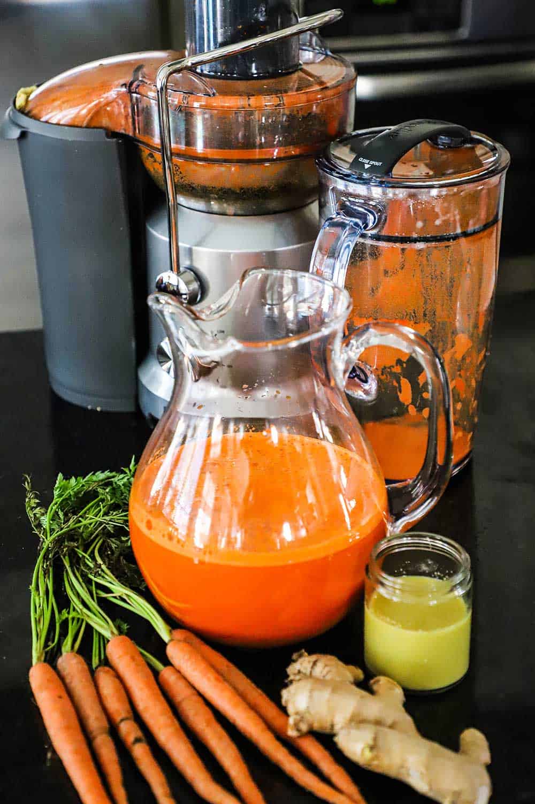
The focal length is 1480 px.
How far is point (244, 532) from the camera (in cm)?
85.6
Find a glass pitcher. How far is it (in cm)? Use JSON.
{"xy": [271, 461], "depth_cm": 88.8}
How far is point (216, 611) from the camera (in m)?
0.875
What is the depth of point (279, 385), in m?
0.882
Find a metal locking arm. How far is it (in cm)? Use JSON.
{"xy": [163, 74], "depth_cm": 96.5}
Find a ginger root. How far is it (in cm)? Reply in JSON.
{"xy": [343, 705], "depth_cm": 83.1}
